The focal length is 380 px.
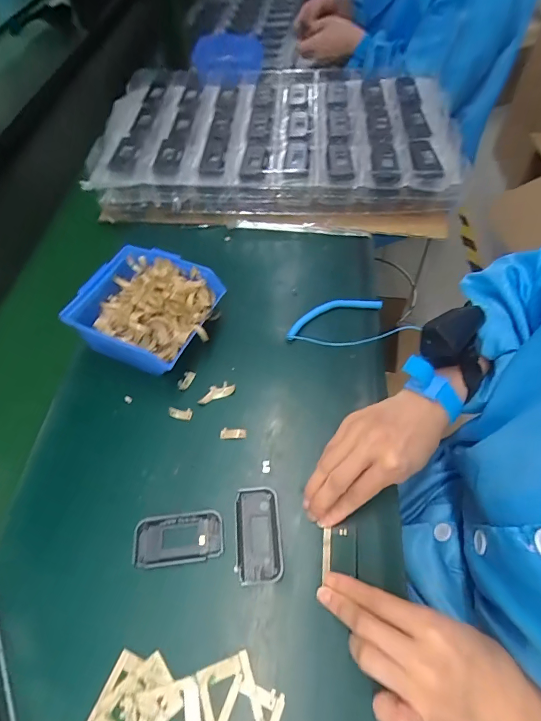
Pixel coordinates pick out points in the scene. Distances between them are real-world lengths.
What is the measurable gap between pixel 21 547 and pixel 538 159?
6.115ft

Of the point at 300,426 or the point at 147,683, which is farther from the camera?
the point at 300,426

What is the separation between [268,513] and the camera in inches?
13.53

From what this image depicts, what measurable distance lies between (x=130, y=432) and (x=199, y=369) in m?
0.097

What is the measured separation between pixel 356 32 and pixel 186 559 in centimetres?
95.4

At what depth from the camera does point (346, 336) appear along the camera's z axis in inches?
17.42

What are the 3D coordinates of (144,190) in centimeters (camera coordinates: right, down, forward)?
(-17.4, -23.4, 53.0)

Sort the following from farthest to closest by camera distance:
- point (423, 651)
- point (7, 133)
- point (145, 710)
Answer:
1. point (7, 133)
2. point (145, 710)
3. point (423, 651)

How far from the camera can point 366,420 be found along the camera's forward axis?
0.335m

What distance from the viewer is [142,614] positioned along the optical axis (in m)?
0.310

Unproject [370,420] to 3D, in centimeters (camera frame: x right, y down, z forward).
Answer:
(8.6, 5.2, 33.2)

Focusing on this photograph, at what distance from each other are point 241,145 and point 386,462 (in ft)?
1.643

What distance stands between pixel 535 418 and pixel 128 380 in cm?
38.0

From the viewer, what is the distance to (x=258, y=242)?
54.9 cm

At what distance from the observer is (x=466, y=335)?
0.343 metres

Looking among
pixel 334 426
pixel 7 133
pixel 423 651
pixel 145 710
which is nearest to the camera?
pixel 423 651

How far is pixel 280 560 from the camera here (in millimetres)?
322

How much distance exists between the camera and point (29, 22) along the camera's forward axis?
1126mm

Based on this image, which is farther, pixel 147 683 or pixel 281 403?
pixel 281 403

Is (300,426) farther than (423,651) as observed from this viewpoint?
Yes

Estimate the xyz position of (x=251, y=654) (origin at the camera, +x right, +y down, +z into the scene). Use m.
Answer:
(-0.015, 0.223, 0.291)

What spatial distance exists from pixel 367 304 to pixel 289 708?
383 mm

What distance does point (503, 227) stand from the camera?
1362 millimetres
